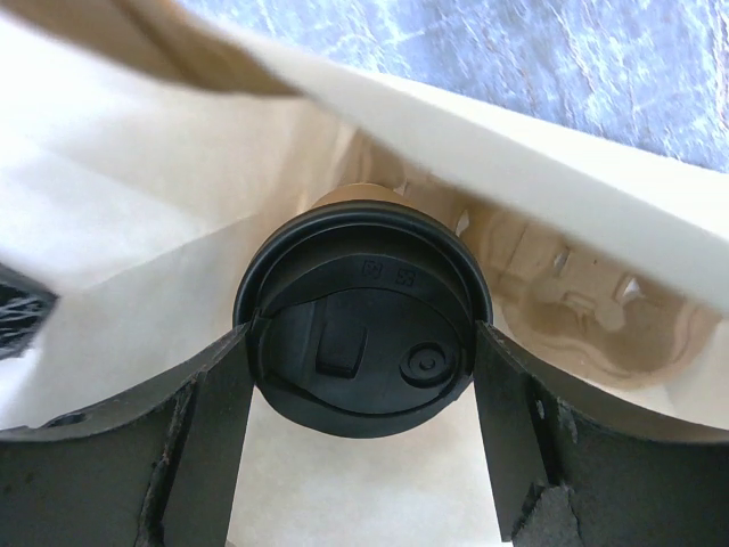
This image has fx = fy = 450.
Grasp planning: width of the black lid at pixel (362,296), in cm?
~8 cm
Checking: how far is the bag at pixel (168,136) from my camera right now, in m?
~0.31 m
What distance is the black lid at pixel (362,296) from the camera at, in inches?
~5 in
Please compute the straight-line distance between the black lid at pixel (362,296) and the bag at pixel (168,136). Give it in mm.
~249 mm
